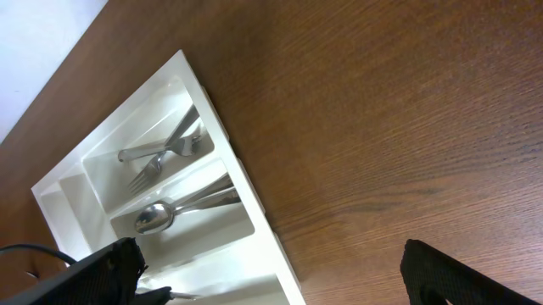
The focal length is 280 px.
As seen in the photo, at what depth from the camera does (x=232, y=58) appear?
33.1 centimetres

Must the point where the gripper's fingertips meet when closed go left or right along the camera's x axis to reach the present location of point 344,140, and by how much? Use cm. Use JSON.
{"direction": "right", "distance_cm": 7.9}

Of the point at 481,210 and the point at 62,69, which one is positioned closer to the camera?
the point at 481,210

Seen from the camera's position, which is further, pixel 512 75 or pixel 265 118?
pixel 265 118

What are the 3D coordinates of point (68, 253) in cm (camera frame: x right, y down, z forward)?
(-36.4, 18.5, 49.3)

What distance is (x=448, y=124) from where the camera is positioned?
9.79 inches

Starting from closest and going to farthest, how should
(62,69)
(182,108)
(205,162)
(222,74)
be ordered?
(205,162) < (222,74) < (182,108) < (62,69)

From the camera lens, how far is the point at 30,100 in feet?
1.754

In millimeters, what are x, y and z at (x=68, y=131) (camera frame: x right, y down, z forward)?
(-368, -36, 500)

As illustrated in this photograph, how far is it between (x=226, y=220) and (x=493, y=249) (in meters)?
0.290

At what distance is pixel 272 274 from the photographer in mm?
355

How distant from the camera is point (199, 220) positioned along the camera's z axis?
392 mm

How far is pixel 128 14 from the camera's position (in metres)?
0.389

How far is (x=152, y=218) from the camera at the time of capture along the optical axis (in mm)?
404

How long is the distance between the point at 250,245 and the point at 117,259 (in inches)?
11.66

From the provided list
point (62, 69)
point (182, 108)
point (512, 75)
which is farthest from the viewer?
point (62, 69)

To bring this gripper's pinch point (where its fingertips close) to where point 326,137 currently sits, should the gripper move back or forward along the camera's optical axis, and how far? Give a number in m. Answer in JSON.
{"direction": "forward", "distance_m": 0.204}

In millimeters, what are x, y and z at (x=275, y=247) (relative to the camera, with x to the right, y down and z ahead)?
(7, 101, 290)

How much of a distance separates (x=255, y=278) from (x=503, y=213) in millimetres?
281

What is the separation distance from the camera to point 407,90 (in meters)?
0.258

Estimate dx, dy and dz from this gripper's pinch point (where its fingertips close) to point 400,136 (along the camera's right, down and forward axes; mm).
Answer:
(128, -49, 173)

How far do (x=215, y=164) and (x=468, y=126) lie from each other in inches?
10.63

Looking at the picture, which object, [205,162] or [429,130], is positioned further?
[205,162]

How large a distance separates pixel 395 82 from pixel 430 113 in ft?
0.139

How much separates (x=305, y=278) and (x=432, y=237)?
0.153 m

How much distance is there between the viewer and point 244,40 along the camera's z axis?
32.0 cm

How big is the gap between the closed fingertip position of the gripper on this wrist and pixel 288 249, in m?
0.264
